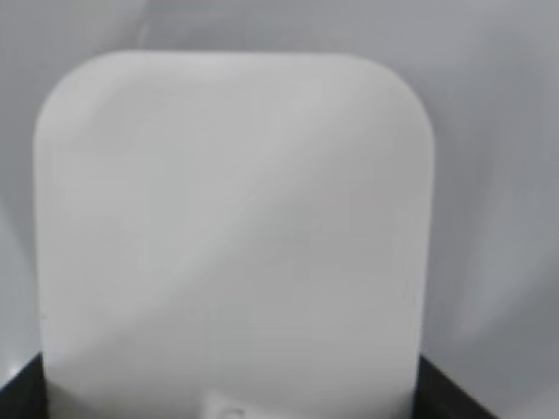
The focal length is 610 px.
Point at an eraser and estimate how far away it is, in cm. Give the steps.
Position in the image: (230, 254)
Edges: (40, 315), (422, 315)
Apparent size = 422 − 40 = 382 px
Physical size ≈ 5.9 cm
Depth = focal length × physical size / apparent size = 610 × 5.9 / 382 = 9.4 cm
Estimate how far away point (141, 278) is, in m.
0.094
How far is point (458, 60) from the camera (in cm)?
11.7
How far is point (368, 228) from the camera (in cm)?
9.2
